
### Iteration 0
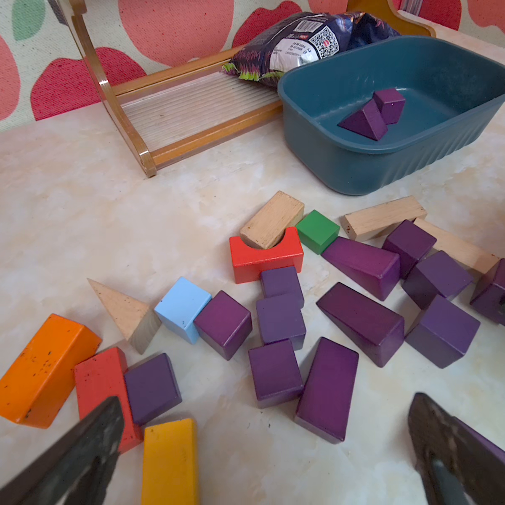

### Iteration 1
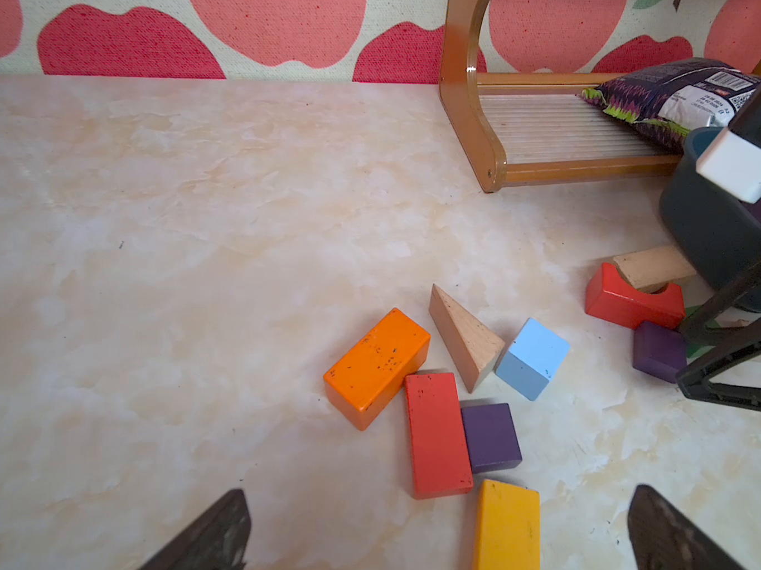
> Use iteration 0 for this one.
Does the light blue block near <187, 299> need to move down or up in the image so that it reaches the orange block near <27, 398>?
Down
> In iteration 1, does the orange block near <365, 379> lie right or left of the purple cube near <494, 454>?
Left
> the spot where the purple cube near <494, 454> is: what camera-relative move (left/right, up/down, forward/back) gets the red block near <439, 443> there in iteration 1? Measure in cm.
3.0 cm right / 0.6 cm down / 0.2 cm forward
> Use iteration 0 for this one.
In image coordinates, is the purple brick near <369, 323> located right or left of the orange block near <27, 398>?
Right
